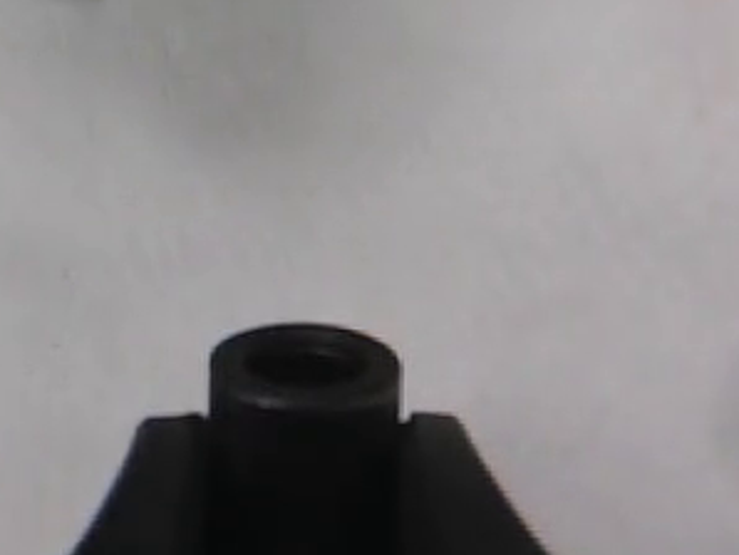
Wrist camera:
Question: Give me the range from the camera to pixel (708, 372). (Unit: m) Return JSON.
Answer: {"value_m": 0.232}

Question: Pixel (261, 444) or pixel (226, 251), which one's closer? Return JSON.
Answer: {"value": "pixel (261, 444)"}

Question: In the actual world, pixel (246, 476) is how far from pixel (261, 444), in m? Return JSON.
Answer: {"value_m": 0.003}

